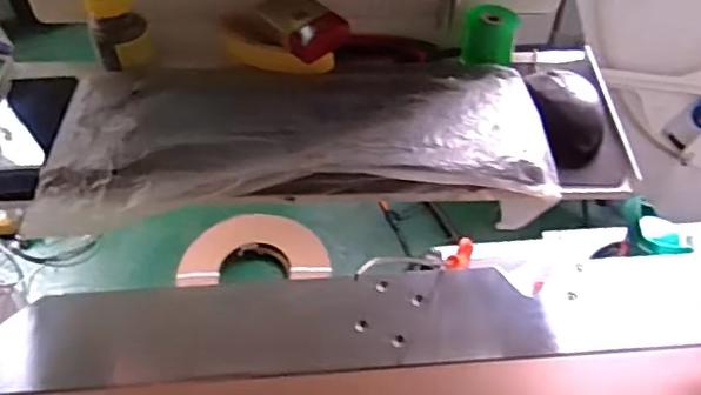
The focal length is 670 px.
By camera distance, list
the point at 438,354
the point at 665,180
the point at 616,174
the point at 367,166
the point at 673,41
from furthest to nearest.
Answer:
the point at 665,180
the point at 673,41
the point at 438,354
the point at 616,174
the point at 367,166

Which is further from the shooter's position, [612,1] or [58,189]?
[612,1]

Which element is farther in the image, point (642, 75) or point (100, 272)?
point (100, 272)

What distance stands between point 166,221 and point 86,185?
1.488 m

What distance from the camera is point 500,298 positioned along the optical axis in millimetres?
721

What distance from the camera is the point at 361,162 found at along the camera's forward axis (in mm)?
568

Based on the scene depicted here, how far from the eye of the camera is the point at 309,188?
58.9 centimetres

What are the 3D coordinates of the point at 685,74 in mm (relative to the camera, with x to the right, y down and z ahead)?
(791, -290, 1580)

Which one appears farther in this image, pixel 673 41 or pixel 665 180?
pixel 665 180

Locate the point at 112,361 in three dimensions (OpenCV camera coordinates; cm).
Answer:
(-27.1, 18.7, 76.2)

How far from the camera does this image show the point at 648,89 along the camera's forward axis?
1.697 meters

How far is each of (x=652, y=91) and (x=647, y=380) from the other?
1.248 m

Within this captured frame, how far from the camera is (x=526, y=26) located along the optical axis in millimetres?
2290

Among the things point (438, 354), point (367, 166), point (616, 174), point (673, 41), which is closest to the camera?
point (367, 166)

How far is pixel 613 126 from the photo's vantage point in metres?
0.646

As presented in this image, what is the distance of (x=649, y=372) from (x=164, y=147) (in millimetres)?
501

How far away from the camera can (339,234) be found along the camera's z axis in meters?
1.936

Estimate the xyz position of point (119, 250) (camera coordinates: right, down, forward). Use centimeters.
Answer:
(-68.8, 15.9, 199.1)

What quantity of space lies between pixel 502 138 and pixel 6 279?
1.606 meters

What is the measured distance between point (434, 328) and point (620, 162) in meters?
0.252

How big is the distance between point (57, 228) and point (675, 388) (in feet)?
1.884

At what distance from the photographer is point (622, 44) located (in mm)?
1666

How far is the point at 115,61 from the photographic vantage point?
706mm
